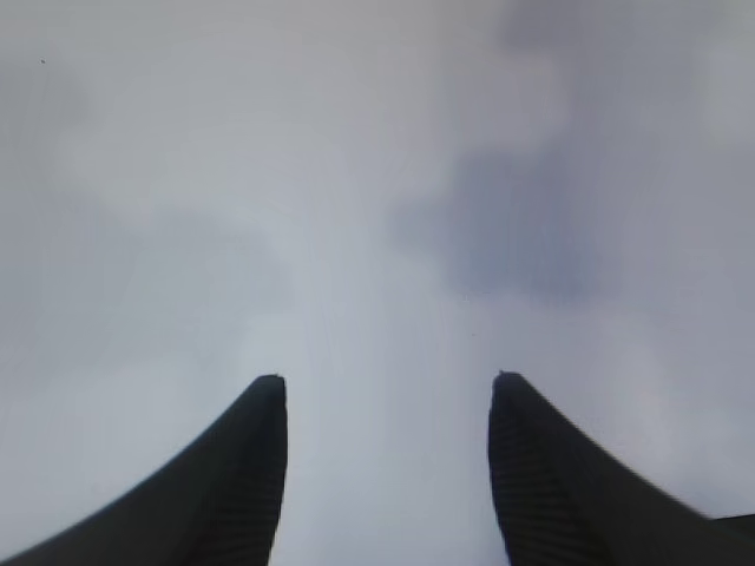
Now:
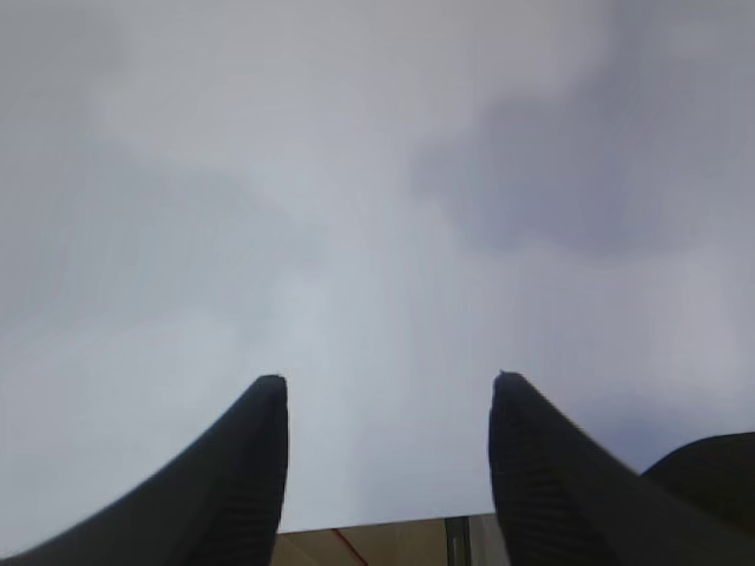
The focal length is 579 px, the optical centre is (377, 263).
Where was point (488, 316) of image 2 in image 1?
[444, 405]
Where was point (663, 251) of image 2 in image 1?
[605, 344]
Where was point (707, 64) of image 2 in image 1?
[637, 175]
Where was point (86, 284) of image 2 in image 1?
[44, 371]
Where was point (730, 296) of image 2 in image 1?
[668, 388]
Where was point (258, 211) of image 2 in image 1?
[223, 300]
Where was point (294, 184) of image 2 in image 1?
[258, 274]
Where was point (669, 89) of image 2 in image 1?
[605, 196]
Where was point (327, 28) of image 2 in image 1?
[295, 132]
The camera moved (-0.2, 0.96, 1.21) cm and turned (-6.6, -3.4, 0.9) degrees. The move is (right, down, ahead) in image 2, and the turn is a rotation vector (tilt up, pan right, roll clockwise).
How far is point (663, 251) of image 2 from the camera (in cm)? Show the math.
In image 1: (605, 344)
Lens distortion: small
With the camera's turn undone = (605, 344) rotated by (6.6, 3.4, -0.9) degrees = (644, 274)
Shift in y = 274 - 251 = 23 px
Pixels from centre = 274 - 263 = 11 px
Depth = (focal length * move down - pixels from centre * move ahead) / shift = (579 * 0.96 - 11 * 1.21) / 23 = (555.84 - 13.31) / 23 = 542.53 / 23 = 23.6 cm
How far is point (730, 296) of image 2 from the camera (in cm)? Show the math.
In image 1: (668, 388)
Lens distortion: small
With the camera's turn undone = (668, 388) rotated by (6.6, 3.4, -0.9) degrees = (708, 318)
Shift in x = 708 - 730 = -22 px
Pixels from centre = 708 - 377 = 331 px
Depth = (focal length * move right - pixels from centre * move ahead) / shift = (579 * (-0.2) - 331 * 1.21) / (-22) = (-115.8 - 400.51) / (-22) = -516.31 / (-22) = 23.5 cm
